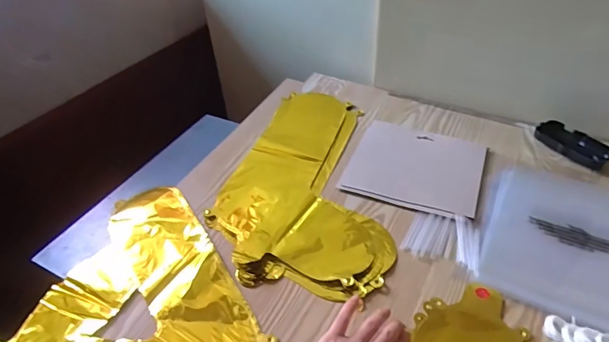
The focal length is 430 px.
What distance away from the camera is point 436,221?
600mm

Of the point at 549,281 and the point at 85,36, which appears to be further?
the point at 85,36

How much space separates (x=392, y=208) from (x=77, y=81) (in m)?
0.912

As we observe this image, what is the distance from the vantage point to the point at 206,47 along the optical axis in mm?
1200

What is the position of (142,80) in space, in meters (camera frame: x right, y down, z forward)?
(-0.420, -0.236, 1.115)

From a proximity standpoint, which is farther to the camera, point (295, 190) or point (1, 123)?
point (1, 123)

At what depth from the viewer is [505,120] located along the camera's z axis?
790mm

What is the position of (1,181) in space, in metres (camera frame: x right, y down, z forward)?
(-0.648, 0.022, 0.918)

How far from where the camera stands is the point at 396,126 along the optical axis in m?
0.776

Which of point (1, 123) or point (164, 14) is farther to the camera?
point (164, 14)

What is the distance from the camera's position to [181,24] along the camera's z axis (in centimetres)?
141.3

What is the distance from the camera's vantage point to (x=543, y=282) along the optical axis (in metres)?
0.523

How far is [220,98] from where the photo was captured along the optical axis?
126.7 cm

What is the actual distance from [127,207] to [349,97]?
0.458 meters

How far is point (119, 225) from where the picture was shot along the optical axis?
641 millimetres

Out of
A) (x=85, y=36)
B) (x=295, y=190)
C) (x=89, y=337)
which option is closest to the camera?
(x=89, y=337)

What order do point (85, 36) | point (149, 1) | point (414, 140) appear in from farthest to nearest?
1. point (149, 1)
2. point (85, 36)
3. point (414, 140)

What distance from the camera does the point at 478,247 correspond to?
22.19 inches

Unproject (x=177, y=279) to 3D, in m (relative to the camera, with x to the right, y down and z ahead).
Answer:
(-0.162, 0.138, 0.549)

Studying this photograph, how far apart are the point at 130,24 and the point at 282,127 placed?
0.728 m

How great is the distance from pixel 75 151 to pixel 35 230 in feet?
0.714

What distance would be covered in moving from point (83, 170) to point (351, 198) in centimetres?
74.5

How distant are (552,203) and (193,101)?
93.2 centimetres
